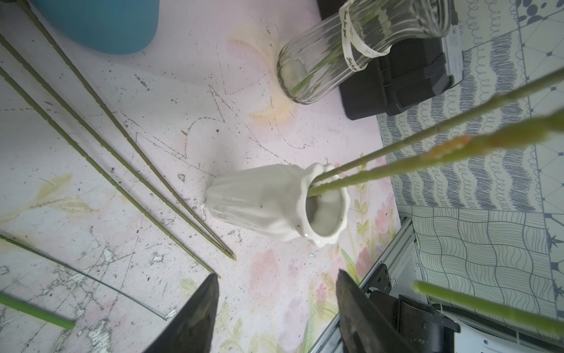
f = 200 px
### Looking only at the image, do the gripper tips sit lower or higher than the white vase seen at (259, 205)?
lower

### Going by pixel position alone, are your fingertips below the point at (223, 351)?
no

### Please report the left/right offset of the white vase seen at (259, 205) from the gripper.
left: 1.4 cm

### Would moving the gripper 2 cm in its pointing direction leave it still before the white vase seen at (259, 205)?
yes

